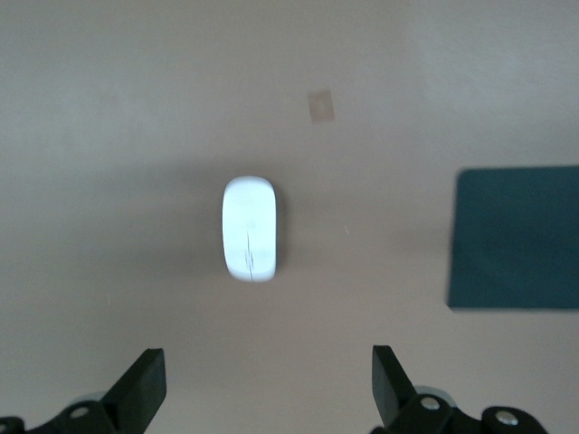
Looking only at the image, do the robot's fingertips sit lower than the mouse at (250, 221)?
yes

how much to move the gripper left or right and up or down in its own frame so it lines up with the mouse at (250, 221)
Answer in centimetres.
left: 3.6 cm, up: 4.2 cm

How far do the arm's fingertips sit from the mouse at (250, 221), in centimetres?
~22.6 cm

